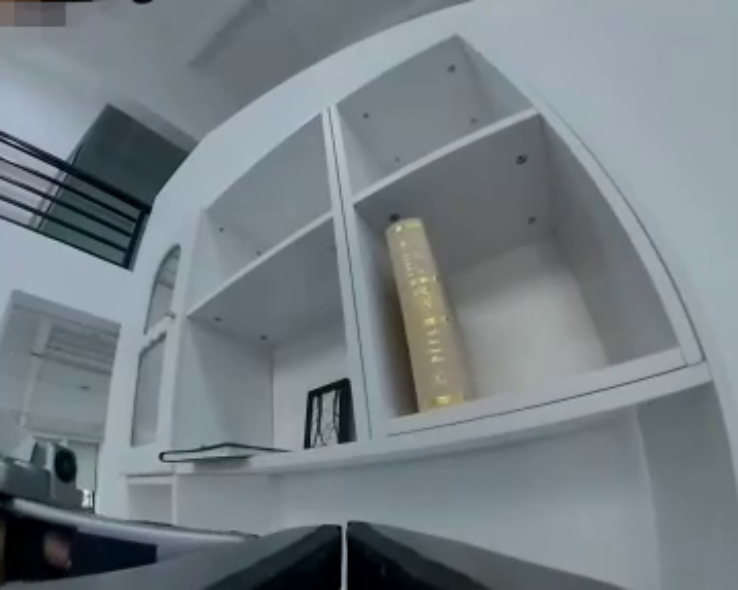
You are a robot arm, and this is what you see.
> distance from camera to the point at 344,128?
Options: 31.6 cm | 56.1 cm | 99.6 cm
56.1 cm
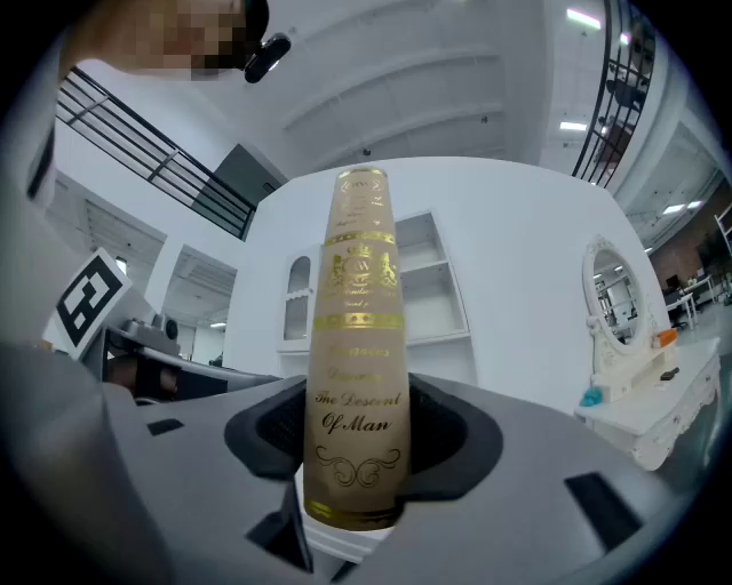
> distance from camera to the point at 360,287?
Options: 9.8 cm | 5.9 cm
9.8 cm
